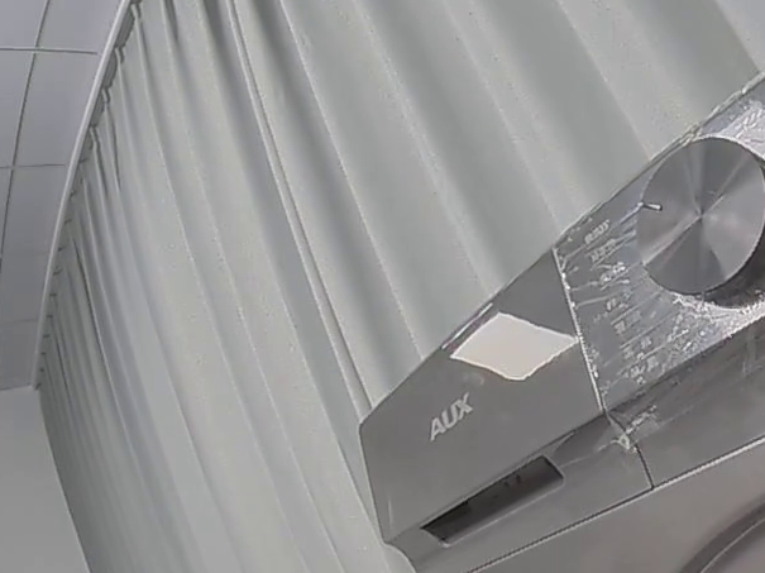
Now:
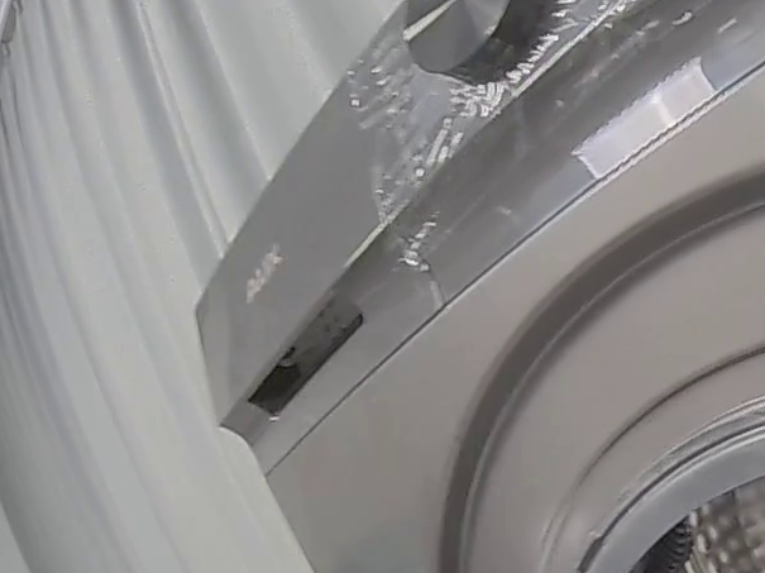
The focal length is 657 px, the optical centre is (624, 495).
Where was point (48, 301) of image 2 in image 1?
[142, 346]
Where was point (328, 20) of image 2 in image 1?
[442, 110]
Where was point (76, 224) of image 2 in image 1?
[175, 276]
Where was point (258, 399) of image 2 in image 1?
[432, 527]
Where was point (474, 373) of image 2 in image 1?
[675, 547]
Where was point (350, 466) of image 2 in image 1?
out of view
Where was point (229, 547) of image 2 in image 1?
out of view
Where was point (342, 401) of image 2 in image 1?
[527, 545]
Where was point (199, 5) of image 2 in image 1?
[310, 80]
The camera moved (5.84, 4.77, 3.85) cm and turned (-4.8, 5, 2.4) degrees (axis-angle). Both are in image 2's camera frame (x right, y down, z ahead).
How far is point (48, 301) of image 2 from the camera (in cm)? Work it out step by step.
Same point in image 1: (142, 346)
Lens distortion: too large to triangulate
Depth by eye ≈ 172.5 cm
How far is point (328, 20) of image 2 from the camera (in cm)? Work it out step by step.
Same point in image 1: (442, 110)
Lens distortion: too large to triangulate
Depth by eye ≈ 83.2 cm
